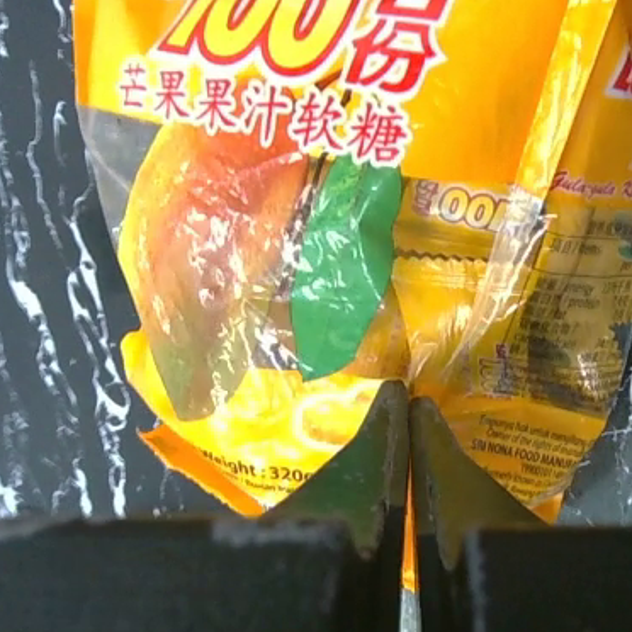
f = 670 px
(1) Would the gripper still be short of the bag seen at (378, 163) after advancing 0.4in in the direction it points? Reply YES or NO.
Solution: YES
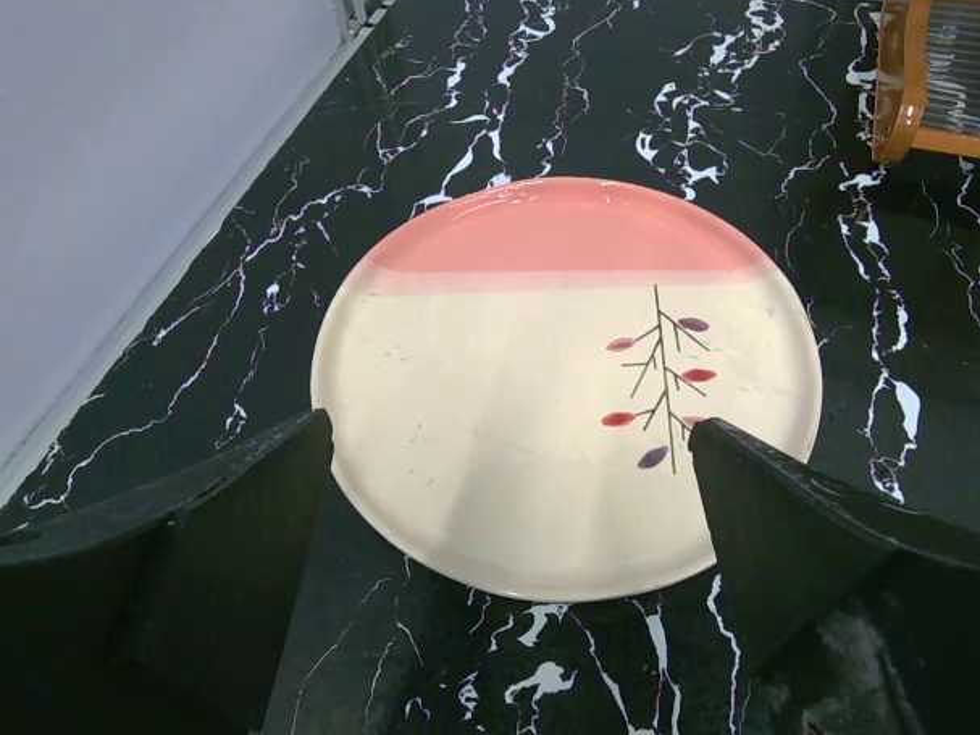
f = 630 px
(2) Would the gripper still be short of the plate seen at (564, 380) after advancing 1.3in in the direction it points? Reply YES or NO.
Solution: YES
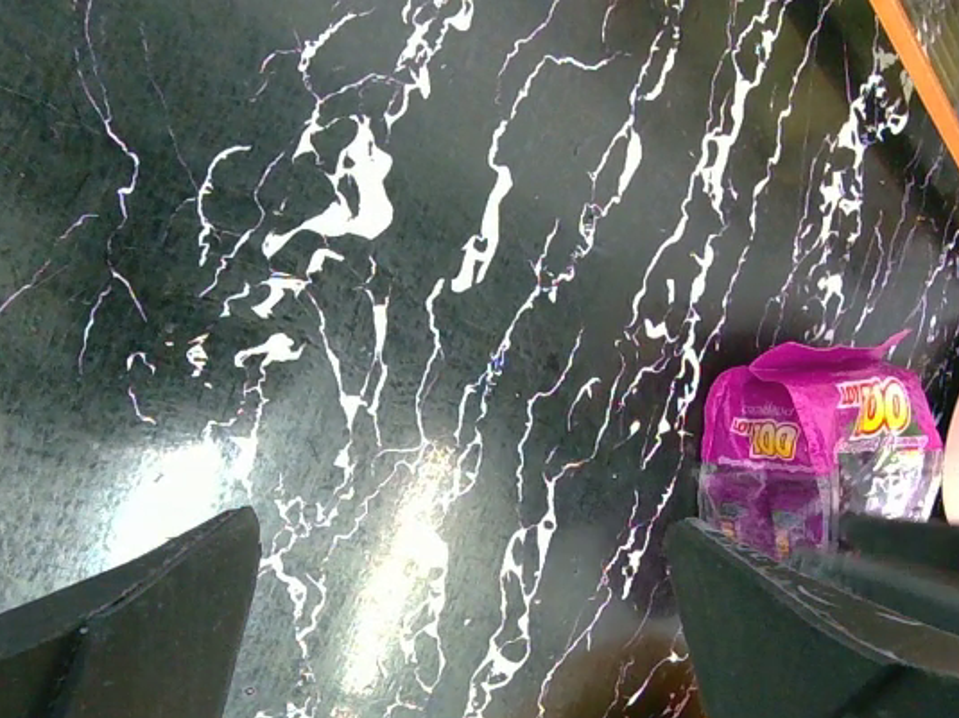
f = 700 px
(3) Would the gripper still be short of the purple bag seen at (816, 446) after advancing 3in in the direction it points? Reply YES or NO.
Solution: YES
